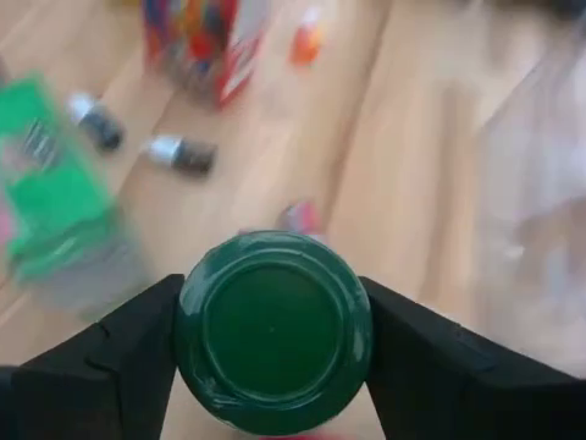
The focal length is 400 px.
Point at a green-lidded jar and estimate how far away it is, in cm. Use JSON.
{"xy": [272, 324], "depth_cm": 8.6}
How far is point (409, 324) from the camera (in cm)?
7.5
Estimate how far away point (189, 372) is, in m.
0.09
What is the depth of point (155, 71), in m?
0.30
